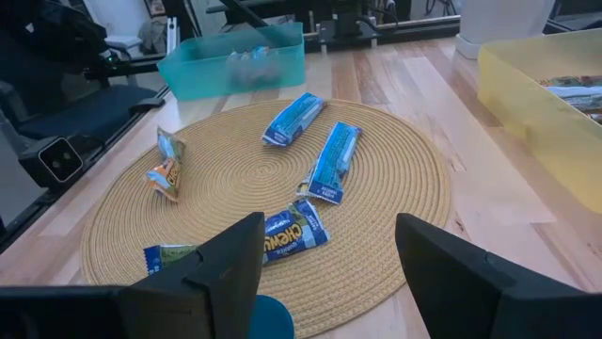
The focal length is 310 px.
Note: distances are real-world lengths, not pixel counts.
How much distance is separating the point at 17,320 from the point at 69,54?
0.918 meters

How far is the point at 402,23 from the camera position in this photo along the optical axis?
2.308 ft

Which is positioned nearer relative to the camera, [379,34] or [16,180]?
[16,180]

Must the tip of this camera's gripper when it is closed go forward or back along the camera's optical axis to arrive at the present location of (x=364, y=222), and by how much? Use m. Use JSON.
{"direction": "forward", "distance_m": 0.137}

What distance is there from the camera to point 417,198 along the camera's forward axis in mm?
267

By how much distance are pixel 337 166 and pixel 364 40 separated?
0.468m

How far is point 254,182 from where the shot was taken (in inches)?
12.51

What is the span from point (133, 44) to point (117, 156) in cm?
48.9

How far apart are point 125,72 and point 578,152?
2.901 feet

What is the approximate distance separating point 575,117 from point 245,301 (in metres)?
0.289

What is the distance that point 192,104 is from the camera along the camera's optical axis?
1.793ft

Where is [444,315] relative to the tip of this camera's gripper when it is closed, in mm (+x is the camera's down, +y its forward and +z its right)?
(18, -32, 26)

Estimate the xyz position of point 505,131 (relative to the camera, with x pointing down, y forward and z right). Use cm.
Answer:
(-4.6, 34.3, 22.9)

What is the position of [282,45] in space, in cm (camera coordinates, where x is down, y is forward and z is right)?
(-27.1, 65.6, -4.2)

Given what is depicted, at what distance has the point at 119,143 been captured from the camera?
0.464m

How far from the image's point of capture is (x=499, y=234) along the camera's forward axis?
22.6 centimetres

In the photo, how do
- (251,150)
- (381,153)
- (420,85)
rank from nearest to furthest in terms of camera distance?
(381,153)
(251,150)
(420,85)

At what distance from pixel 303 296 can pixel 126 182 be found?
0.892 feet

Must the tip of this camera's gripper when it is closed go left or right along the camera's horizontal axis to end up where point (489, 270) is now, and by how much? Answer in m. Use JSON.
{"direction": "right", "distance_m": 0.030}

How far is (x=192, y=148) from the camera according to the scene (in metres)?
0.401

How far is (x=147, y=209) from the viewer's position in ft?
1.026

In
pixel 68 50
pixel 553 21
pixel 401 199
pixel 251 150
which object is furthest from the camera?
pixel 68 50

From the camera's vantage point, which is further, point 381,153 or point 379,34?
point 379,34

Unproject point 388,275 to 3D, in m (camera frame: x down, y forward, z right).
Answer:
(0.070, 0.208, 0.059)

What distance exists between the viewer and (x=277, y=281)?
21.6cm

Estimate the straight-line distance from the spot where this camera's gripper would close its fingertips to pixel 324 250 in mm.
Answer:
128

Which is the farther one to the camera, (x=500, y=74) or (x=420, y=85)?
(x=420, y=85)
